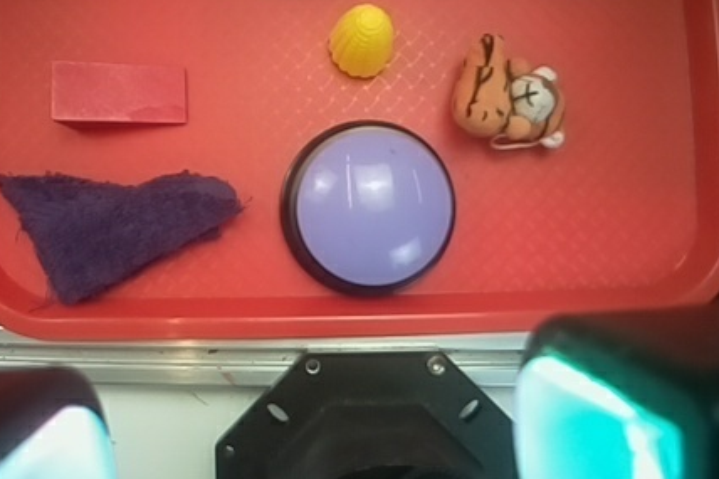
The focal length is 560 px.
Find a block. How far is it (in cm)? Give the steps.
Location: (118, 94)
Opposite edges: (50, 91), (185, 96)
Size in the image = √((185 − 50)² + (96 − 91)²) = 135 px
True size ≈ 6.4 cm
Distance from the camera = focal length × true size / size in the image = 560 × 6.4 / 135 = 26.5 cm
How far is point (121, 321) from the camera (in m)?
0.27
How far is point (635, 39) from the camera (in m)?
0.29
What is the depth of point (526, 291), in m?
0.29
